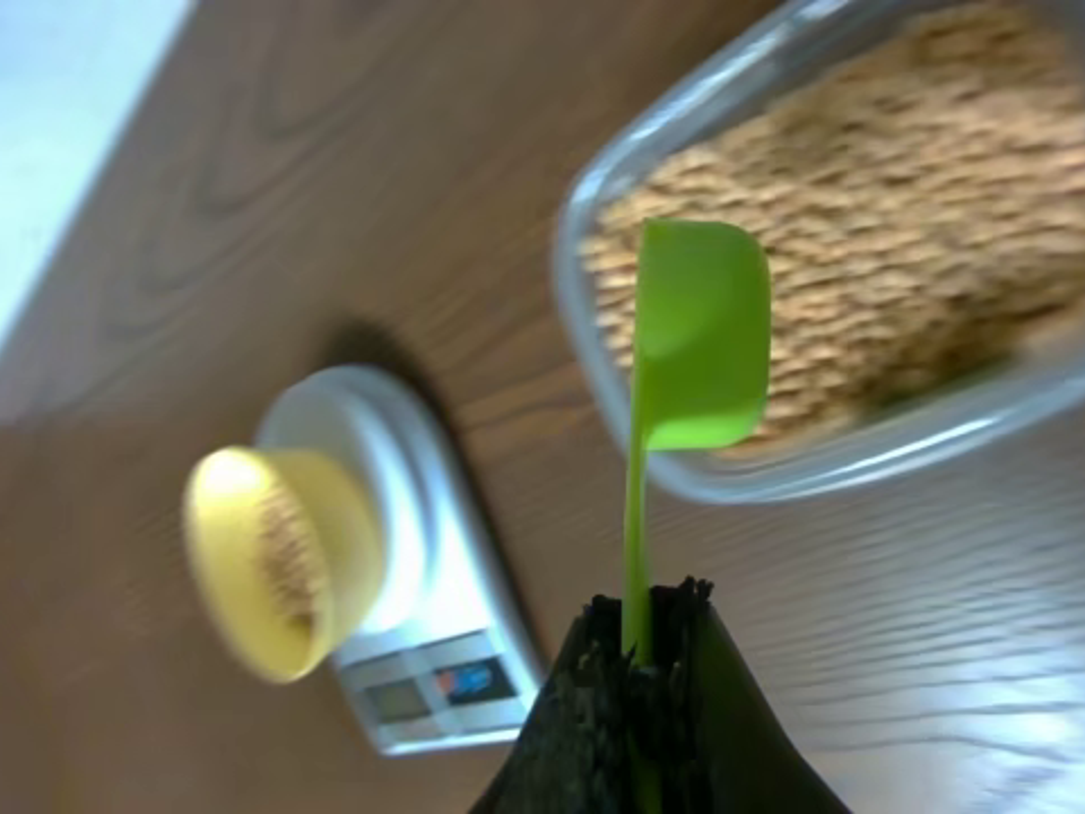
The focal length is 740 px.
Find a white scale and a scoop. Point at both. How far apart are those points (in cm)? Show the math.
White scale: at (437, 665), depth ≈ 39.5 cm
Scoop: at (704, 281), depth ≈ 12.9 cm
Offset across the image ≈ 20.0 cm
Depth offset = 39.5 − 12.9 = 26.6 cm
Total distance = √(offset across the image² + depth offset²) = √(20.0² + 26.6²) = 33.3 cm
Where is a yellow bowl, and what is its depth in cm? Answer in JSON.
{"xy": [236, 509], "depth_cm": 39.9}
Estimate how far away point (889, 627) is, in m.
0.272
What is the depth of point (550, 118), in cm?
32.0
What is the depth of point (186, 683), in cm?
63.1
